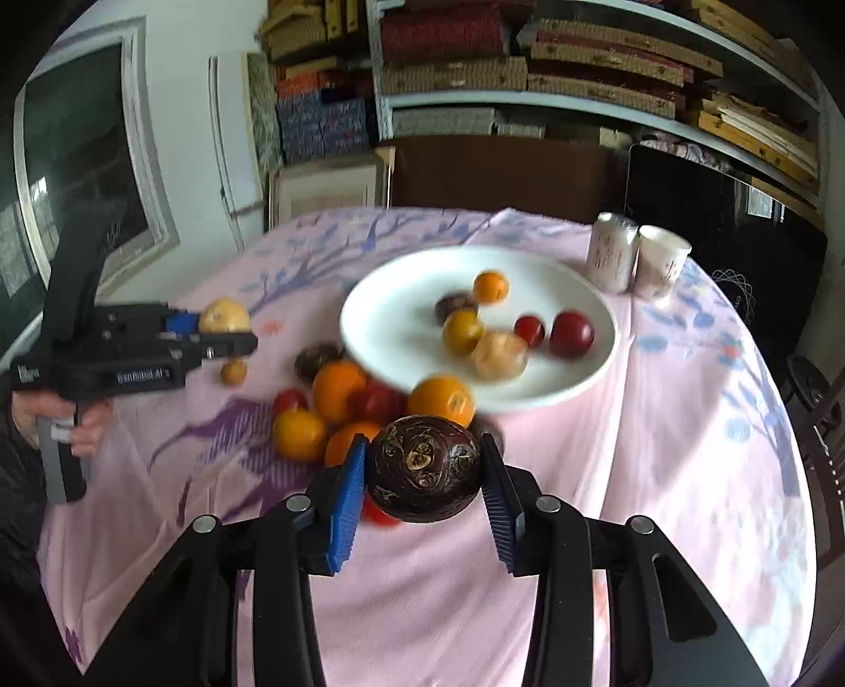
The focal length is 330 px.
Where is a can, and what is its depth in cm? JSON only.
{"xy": [611, 256], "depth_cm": 32.9}
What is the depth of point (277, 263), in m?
0.482
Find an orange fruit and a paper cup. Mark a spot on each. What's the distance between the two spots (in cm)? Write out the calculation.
Orange fruit: pixel (441, 395), depth ≈ 16.9 cm
Paper cup: pixel (664, 251), depth ≈ 28.3 cm
Gap across the image ≈ 30.2 cm
Depth gap = 28.3 - 16.9 = 11.4 cm
Distance = √(gap across the image² + depth gap²) = √(30.2² + 11.4²) = 32.3 cm
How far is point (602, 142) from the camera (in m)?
0.813
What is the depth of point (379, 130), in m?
1.046
